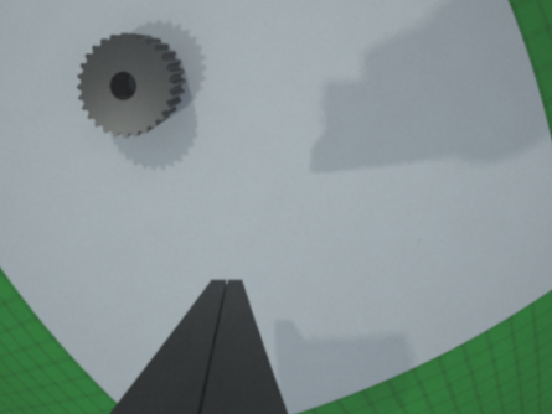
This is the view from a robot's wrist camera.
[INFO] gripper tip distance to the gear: 9.2cm.
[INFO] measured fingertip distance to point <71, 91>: 11.9cm.
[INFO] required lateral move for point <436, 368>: Right.
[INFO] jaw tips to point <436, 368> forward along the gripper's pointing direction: 7.2cm.
